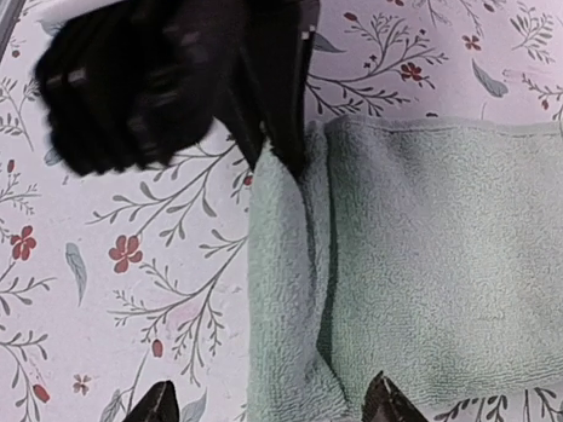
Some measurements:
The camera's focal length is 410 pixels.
- I'm trying to figure out if the point at (361,177) or the point at (22,122) is closer to the camera. Which? Use a full sentence.
- Looking at the point at (361,177) and the point at (22,122), the camera sits closer to the point at (361,177).
- Is the point at (173,250) set back farther from the camera than the point at (268,331)? (Y/N)
- Y.
- Tell me how far it is between the point at (22,122) and the point at (404,173). Use millimeters. Use a full sentence.
- The vector from the point at (22,122) to the point at (404,173) has a length of 217 millimetres.
- How far does the camera sit from the point at (404,173), in millimeters? Use a full sentence.
- The range from the camera to the point at (404,173) is 181 millimetres.
- Please tell me the depth of the point at (328,276) as seen from the camera. Use millimeters. Use a full sentence.
- Relative to the camera, the point at (328,276) sits at a depth of 166 millimetres.
- How far back from the lens is the point at (543,314), in millimeters? Use a full sentence.
- Relative to the camera, the point at (543,314) sits at a depth of 160 millimetres.
